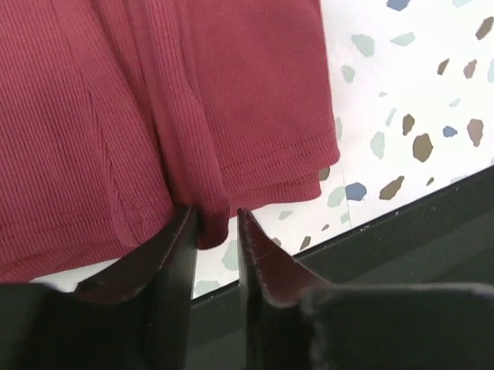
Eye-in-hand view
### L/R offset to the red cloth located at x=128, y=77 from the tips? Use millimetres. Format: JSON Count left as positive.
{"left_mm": 34}

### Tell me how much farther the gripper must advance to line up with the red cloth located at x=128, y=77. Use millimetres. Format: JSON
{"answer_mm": 35}

